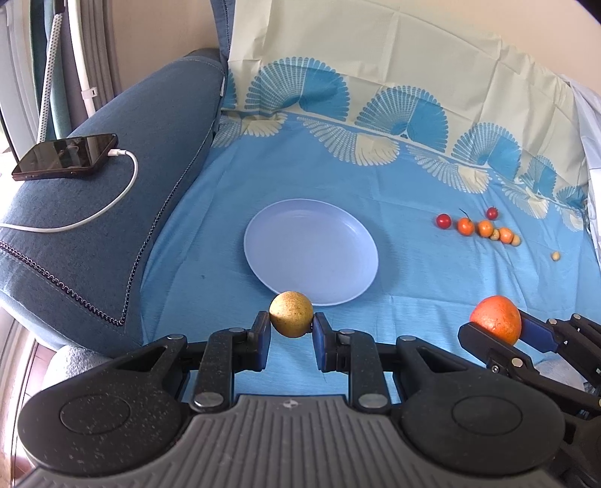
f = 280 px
Question: What distance is the orange at (497,318) from the camera at, in inches? Use a full sentence.
Answer: The range from the camera to the orange at (497,318) is 5.1 inches.

Question: Please report the distance between the lens and the point at (55,253). (in inches) Use a full sentence.
Answer: The camera sees the point at (55,253) at a depth of 7.5 inches.

Question: At which pixel can you see the pale blue plate, and how far away, in inches?
Answer: (293,229), 16.8 inches

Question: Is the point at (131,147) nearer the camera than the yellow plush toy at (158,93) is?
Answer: I'd need a view that shows the yellow plush toy, and this one doesn't.

